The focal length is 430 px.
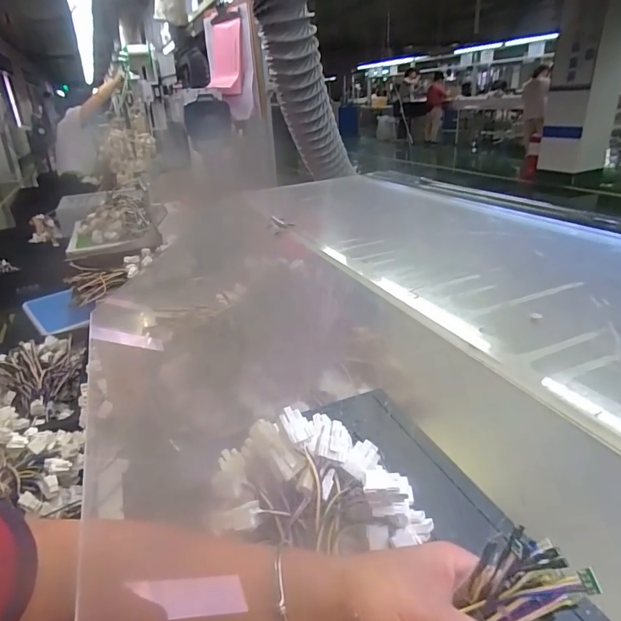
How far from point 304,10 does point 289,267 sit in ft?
1.164

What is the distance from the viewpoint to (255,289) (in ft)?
2.020

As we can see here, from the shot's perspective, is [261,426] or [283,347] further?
[283,347]

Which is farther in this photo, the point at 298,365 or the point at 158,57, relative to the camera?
the point at 158,57

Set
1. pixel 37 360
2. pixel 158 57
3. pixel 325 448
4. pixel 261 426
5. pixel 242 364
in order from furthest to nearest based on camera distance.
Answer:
pixel 158 57 → pixel 37 360 → pixel 242 364 → pixel 261 426 → pixel 325 448

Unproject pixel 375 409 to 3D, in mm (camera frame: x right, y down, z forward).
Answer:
(76, 117, 532)

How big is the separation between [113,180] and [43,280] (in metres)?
0.920

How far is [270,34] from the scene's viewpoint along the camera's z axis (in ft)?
1.892

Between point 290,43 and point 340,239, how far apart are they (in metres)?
0.622

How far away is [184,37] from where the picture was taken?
1.745 metres

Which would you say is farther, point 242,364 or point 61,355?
point 61,355

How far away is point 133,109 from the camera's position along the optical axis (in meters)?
1.616

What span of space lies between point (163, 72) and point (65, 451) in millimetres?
1357

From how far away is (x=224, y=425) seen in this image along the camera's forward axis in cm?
59.1

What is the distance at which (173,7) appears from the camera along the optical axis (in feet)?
4.336

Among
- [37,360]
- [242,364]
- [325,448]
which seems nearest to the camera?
[325,448]

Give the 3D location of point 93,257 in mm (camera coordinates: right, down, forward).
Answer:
(-710, -172, 1360)

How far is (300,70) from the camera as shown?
612mm

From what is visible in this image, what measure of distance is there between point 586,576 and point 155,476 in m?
0.533

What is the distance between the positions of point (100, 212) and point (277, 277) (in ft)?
3.826

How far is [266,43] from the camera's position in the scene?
0.598 meters

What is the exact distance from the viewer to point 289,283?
617 mm

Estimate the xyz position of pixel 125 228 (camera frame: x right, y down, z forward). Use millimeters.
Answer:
(-654, -289, 1473)
